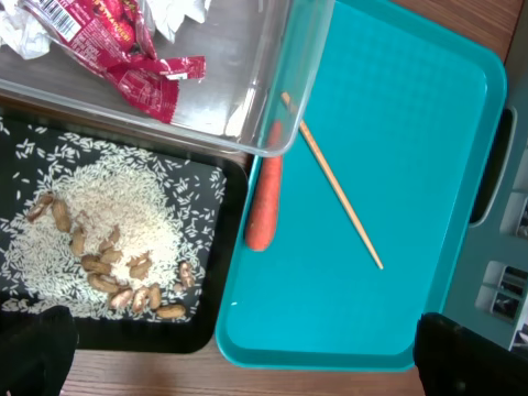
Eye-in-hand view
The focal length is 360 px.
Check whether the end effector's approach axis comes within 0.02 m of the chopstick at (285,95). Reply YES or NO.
NO.
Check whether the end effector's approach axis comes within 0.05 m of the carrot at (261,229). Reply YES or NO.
NO.
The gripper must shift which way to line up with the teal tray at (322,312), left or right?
I'm going with right.
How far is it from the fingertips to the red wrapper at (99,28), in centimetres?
26.1 cm from the fingertips.
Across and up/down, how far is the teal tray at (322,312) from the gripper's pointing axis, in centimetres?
Move the gripper 9.0 cm right and 23.2 cm down.
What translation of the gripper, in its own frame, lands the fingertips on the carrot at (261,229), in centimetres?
The fingertips will meet the carrot at (261,229) after a gripper-frame move of 1.4 cm right, 10.9 cm down and 23.1 cm forward.
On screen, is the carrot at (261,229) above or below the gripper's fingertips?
The carrot at (261,229) appears above the gripper's fingertips in the picture.
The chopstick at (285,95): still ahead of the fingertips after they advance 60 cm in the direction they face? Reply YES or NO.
NO.
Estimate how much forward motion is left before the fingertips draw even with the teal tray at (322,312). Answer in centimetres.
24.7 cm along the approach axis.
